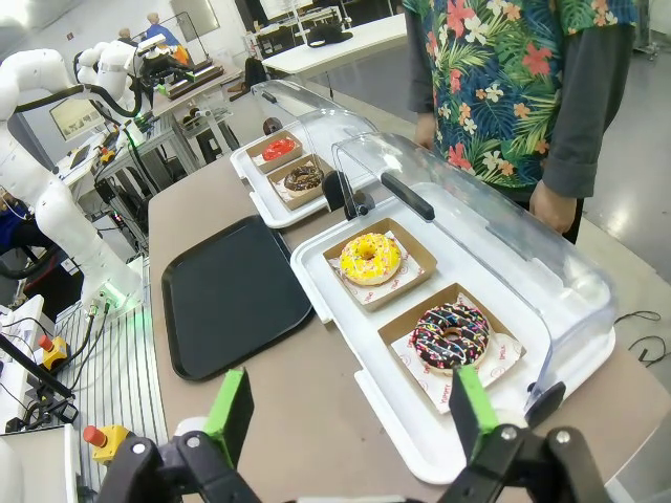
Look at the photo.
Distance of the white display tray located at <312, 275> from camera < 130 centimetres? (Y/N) Y
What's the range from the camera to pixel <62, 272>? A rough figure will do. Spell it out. One hundred sixty-six centimetres
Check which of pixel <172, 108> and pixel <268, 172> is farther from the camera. Pixel <172, 108>
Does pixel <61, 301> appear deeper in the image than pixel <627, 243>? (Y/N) Y
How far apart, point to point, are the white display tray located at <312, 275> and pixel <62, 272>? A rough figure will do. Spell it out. One hundred seventy-eight centimetres
